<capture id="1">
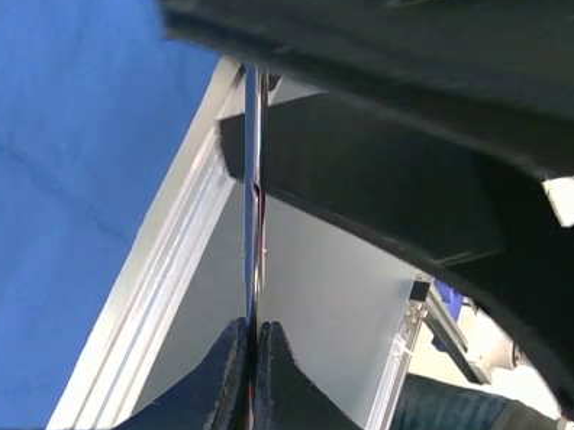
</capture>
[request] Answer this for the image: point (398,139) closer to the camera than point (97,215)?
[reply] Yes.
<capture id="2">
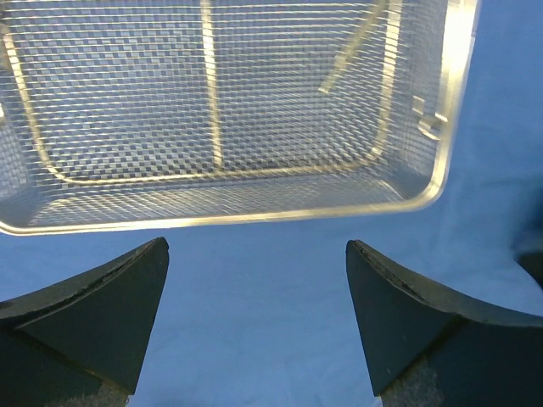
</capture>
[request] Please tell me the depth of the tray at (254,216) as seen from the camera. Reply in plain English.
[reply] The distance between the lens and the tray at (254,216) is 261mm.
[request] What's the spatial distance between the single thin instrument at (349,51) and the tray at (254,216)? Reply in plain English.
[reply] distance from the single thin instrument at (349,51) to the tray at (254,216) is roughly 163mm
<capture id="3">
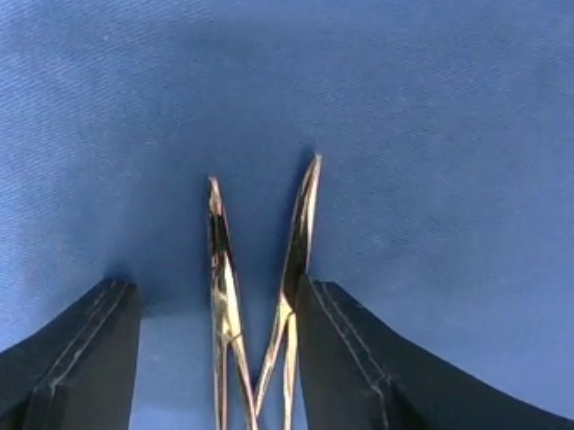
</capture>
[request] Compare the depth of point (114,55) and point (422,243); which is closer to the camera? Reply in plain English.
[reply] Between point (114,55) and point (422,243), the one that comes first in depth is point (114,55).
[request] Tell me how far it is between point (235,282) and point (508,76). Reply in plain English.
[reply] The segment joining point (235,282) and point (508,76) has a length of 67mm.
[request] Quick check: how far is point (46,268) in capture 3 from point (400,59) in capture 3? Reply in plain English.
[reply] A string stretched from point (46,268) in capture 3 to point (400,59) in capture 3 would measure 80mm.
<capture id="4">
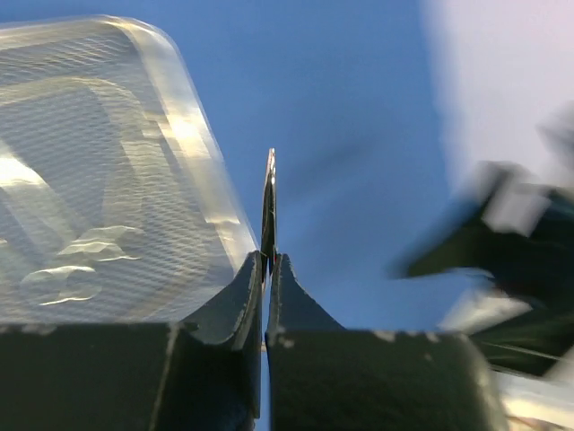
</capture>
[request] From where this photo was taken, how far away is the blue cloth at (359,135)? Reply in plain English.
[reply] Along the camera's viewing axis, the blue cloth at (359,135) is 559mm out.
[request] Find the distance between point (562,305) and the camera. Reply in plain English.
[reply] The camera's distance to point (562,305) comes out to 220mm.
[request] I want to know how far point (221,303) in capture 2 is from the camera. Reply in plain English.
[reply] The z-distance from the camera to point (221,303) in capture 2 is 372mm.
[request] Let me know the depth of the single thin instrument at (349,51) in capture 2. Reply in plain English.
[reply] Seen from the camera, the single thin instrument at (349,51) in capture 2 lies at a depth of 284mm.
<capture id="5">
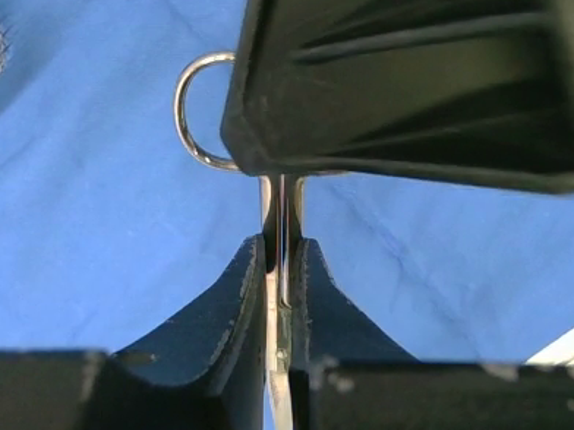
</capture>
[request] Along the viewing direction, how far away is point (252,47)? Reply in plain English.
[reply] The distance from the camera to point (252,47) is 104mm.
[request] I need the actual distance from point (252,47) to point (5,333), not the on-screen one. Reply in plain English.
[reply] The distance separating point (252,47) and point (5,333) is roughly 300mm.
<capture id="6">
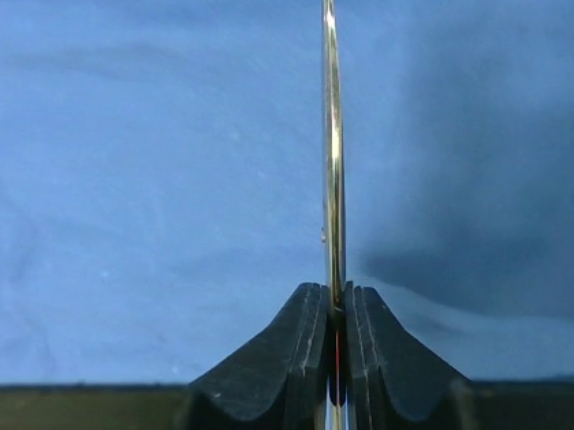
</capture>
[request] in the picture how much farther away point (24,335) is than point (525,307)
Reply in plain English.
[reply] Taking point (525,307) as the reference, point (24,335) is farther away by 143mm.
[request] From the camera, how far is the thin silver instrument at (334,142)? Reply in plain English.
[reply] Along the camera's viewing axis, the thin silver instrument at (334,142) is 146mm out.
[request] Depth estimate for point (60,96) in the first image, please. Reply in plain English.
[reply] Seen from the camera, point (60,96) in the first image lies at a depth of 340mm.
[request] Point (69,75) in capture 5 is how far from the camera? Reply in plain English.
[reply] The camera sees point (69,75) in capture 5 at a depth of 285mm.
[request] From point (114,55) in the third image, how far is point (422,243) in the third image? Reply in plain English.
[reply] Point (422,243) in the third image lies at a distance from point (114,55) in the third image of about 75mm.
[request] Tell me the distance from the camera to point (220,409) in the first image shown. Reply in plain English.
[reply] Point (220,409) in the first image shown lies at roughly 84mm from the camera.
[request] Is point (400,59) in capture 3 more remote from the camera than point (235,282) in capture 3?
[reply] No.
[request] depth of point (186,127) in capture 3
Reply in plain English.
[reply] From where the picture was taken, point (186,127) in capture 3 is about 123mm away.
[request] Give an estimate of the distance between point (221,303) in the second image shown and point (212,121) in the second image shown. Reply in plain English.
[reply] Point (212,121) in the second image shown lies at a distance from point (221,303) in the second image shown of about 198mm.
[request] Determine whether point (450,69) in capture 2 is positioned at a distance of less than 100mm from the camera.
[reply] No.
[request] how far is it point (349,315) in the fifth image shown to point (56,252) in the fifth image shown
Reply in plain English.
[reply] The estimated distance from point (56,252) in the fifth image shown to point (349,315) in the fifth image shown is 268mm.
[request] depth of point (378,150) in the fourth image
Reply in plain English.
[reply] Seen from the camera, point (378,150) in the fourth image lies at a depth of 593mm.
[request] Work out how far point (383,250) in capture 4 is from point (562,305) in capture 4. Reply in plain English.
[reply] In the real scene, point (383,250) in capture 4 and point (562,305) in capture 4 are separated by 385mm, point to point.
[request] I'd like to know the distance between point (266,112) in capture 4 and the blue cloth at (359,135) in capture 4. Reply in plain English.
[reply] Point (266,112) in capture 4 and the blue cloth at (359,135) in capture 4 are 186mm apart.
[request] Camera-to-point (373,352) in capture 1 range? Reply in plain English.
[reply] Measured from the camera, point (373,352) in capture 1 is 740mm away.
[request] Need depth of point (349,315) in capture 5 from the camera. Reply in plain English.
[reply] Seen from the camera, point (349,315) in capture 5 lies at a depth of 93mm.
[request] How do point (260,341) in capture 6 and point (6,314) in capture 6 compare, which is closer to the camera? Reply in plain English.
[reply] In the comparison between point (260,341) in capture 6 and point (6,314) in capture 6, the closer to the camera is point (260,341) in capture 6.
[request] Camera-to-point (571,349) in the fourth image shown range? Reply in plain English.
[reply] Along the camera's viewing axis, point (571,349) in the fourth image shown is 222mm out.
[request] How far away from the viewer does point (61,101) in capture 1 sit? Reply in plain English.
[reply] The camera is separated from point (61,101) in capture 1 by 341mm.
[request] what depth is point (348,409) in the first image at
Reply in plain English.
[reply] From where the picture was taken, point (348,409) in the first image is about 691mm away.
